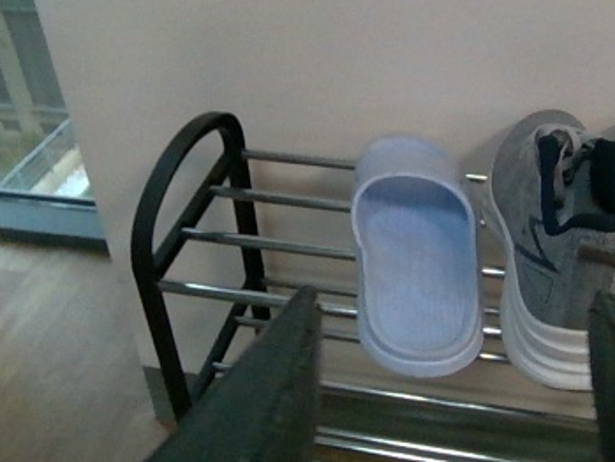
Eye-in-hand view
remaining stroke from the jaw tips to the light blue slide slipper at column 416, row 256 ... 32 cm.
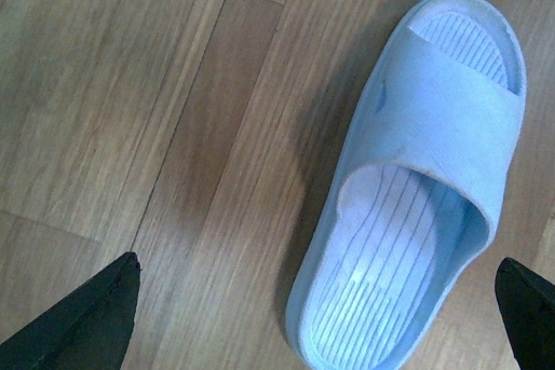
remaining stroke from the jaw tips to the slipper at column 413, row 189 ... 14 cm.
